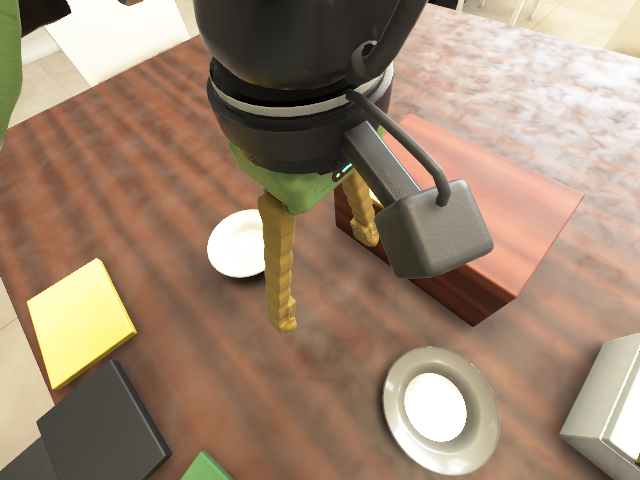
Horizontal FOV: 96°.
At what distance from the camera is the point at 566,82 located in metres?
0.507

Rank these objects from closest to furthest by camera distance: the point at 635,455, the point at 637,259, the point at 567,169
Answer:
the point at 635,455 → the point at 637,259 → the point at 567,169

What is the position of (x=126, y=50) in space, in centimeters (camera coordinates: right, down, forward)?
(-73.3, -71.8, 108.7)

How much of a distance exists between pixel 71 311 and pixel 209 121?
0.370m

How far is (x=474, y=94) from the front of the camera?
20.10 inches

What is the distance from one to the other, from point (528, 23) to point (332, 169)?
2.911 m

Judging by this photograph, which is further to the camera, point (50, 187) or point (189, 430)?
point (50, 187)

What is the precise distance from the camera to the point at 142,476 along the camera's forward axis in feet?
0.828

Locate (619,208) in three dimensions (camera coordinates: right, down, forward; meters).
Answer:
(0.384, -0.040, 0.368)

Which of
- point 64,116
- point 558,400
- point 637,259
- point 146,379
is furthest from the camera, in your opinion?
point 64,116

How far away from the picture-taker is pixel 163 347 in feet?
1.060

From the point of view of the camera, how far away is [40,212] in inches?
17.55

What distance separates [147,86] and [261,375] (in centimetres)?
64.1

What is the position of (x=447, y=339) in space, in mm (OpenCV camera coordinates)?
(135, 105, 304)

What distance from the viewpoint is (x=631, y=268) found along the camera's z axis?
1.073 ft

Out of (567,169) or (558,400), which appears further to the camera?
(567,169)

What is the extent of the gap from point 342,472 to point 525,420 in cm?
17.3

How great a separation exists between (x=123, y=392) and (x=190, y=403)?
0.067 meters

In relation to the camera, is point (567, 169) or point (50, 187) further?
point (50, 187)

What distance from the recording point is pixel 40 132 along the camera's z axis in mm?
556

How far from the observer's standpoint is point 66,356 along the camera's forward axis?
1.038 feet

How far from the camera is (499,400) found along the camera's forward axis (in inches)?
10.71
